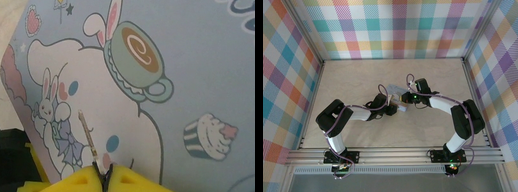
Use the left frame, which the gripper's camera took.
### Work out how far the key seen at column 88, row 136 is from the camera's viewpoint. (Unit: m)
0.111 m

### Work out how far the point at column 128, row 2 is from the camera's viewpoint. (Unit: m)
0.102 m

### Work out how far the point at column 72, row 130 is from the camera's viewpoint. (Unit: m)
0.119 m

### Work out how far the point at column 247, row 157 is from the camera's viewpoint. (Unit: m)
0.074 m

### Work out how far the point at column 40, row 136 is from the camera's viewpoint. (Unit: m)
0.134 m

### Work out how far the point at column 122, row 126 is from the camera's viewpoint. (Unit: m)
0.101 m

